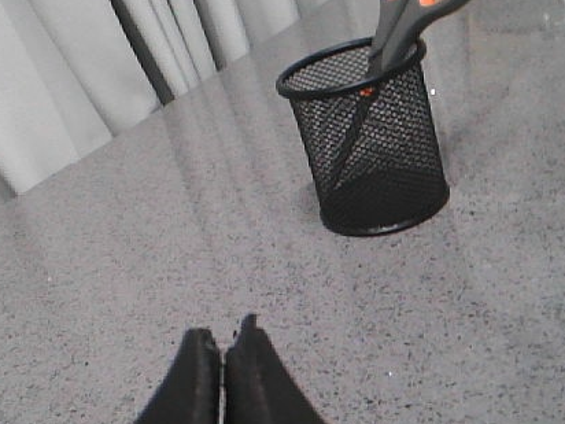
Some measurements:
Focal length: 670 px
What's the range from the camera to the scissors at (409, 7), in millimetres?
About 393 millimetres
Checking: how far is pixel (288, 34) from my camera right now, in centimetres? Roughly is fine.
About 90 centimetres
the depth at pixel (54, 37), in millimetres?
About 668 millimetres
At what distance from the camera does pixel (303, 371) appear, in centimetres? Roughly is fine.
About 34 centimetres
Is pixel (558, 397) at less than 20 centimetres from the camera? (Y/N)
N
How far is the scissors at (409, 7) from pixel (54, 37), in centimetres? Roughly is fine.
About 41 centimetres
